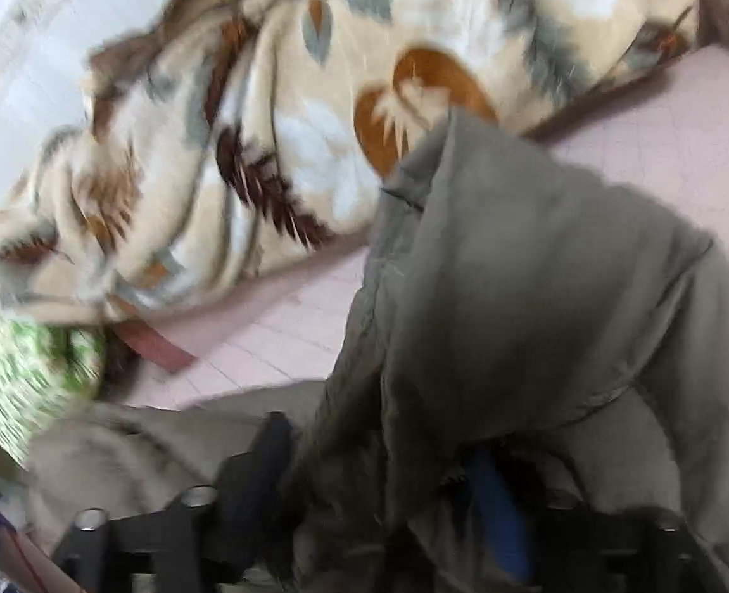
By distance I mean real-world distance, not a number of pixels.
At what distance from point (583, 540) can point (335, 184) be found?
12.20 inches

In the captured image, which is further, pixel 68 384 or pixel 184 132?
pixel 68 384

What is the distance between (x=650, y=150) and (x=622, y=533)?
30.9 centimetres

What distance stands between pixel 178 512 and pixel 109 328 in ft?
1.544

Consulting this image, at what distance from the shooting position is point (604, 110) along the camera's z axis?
0.949 ft

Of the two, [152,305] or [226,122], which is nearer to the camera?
[226,122]

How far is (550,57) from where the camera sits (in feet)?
0.751

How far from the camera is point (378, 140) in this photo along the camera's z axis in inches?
11.55

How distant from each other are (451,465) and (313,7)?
359 millimetres

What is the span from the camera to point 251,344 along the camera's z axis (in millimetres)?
400

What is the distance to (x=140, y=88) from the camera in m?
0.332

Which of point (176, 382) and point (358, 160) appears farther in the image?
point (176, 382)

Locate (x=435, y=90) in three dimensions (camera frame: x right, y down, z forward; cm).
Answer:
(5.2, -15.8, 26.4)

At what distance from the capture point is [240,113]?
300 mm

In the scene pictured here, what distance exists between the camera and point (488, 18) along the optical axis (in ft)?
0.741

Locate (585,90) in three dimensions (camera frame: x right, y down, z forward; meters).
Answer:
(0.174, -0.169, 0.243)

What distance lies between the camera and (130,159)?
350mm

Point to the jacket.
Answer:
(542, 294)
